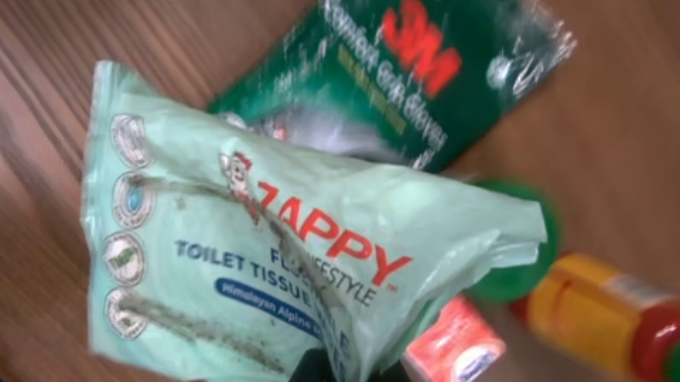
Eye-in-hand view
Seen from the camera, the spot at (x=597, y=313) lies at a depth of 24cm.
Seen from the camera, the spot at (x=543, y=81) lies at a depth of 33cm.
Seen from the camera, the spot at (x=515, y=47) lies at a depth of 30cm.
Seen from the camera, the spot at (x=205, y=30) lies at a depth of 29cm.
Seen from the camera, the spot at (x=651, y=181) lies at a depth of 35cm.
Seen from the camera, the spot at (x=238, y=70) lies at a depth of 29cm.
